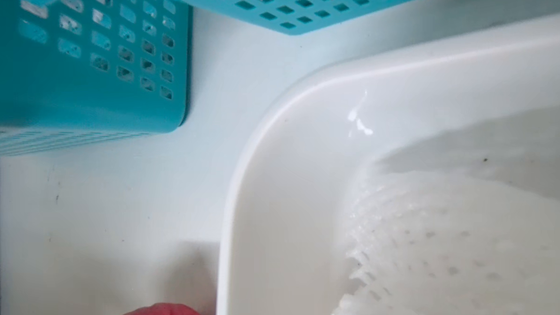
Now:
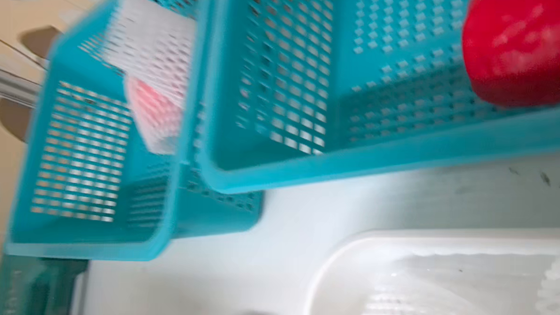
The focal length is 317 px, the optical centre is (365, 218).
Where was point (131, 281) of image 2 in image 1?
[43, 214]
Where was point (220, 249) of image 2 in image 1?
[140, 161]
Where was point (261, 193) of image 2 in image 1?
[185, 74]
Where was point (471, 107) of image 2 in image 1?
out of view
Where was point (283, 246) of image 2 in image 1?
[220, 150]
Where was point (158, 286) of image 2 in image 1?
[73, 217]
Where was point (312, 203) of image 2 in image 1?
[257, 81]
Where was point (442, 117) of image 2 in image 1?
out of view
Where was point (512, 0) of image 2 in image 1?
out of view
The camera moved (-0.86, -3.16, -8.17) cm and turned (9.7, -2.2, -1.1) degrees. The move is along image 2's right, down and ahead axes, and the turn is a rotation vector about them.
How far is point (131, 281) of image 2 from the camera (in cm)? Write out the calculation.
Match in image 1: (43, 214)
Lens distortion: small
Corrected for the turn = (43, 214) rotated by (-9.7, 2.2, 1.1) degrees = (63, 261)
Parallax in x = 63 - 131 = -68 px
Pixels from centre = 63 - 365 = -302 px
Depth = (focal length * move right - pixels from centre * move ahead) / parallax = (317 * (-0.86) - (-302) * (-8.17)) / (-68) = (-272.62 - 2467.34) / (-68) = -2739.96 / (-68) = 40.3 cm
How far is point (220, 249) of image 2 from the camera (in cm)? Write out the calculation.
Match in image 1: (140, 161)
Lens distortion: small
Corrected for the turn = (140, 161) rotated by (-9.7, 2.2, 1.1) degrees = (162, 212)
Parallax in x = 162 - 220 = -58 px
Pixels from centre = 162 - 365 = -203 px
Depth = (focal length * move right - pixels from centre * move ahead) / parallax = (317 * (-0.86) - (-203) * (-8.17)) / (-58) = (-272.62 - 1658.51) / (-58) = -1931.13 / (-58) = 33.3 cm
